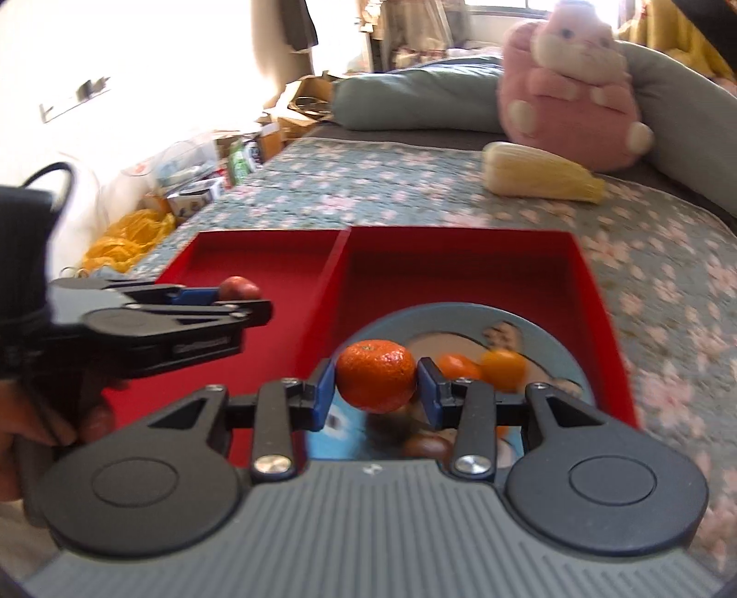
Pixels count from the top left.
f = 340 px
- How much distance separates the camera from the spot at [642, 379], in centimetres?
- I'd estimate 23.0 cm.
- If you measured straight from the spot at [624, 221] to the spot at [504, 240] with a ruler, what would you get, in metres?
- 0.266 m
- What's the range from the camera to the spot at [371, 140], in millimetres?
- That's 736 mm.
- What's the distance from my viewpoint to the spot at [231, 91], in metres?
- About 1.530 m.
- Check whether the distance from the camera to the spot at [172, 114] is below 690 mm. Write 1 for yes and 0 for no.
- 0
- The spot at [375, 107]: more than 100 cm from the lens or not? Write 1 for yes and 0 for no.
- 0
